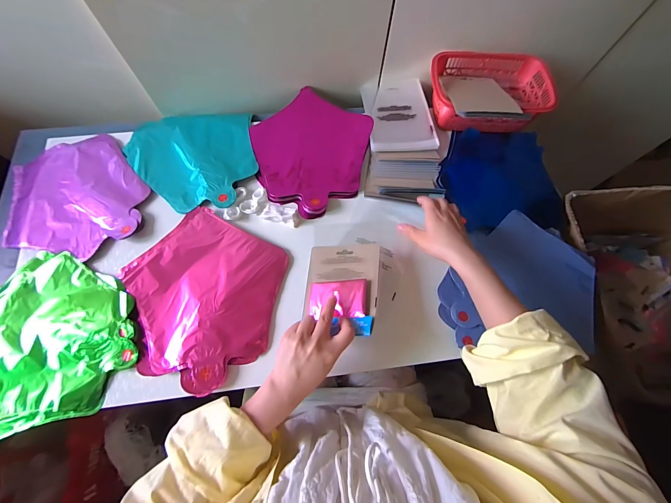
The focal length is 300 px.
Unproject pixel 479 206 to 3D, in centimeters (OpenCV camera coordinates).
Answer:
(26.3, -8.1, 54.3)

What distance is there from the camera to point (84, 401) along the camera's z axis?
16.57 inches

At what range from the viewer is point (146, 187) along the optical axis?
1.764 ft

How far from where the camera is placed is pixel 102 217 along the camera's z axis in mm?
516

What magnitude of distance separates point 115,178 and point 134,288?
8.75 inches

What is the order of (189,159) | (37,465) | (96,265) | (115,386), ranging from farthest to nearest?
(37,465)
(189,159)
(96,265)
(115,386)

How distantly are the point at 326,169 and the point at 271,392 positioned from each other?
0.37 metres

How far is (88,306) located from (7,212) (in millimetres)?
282

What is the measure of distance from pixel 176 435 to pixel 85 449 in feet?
2.19

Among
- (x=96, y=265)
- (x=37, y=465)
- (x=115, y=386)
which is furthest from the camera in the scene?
(x=37, y=465)

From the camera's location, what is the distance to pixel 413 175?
55.7 cm

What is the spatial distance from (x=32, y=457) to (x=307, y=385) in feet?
3.17

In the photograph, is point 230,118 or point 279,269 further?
point 230,118

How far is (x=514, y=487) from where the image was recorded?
0.846ft

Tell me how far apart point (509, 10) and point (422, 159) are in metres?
0.38

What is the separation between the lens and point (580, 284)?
50.5 centimetres

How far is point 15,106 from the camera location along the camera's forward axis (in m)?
0.86

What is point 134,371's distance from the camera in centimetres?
43.6

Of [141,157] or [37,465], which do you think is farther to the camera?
[37,465]

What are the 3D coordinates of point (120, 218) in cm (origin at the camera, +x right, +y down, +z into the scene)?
(-36.7, -5.6, 50.8)

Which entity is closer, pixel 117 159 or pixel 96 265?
pixel 96 265

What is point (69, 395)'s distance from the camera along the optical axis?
42.3cm

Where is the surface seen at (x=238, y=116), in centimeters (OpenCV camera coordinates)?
(-19.4, -26.9, 59.3)
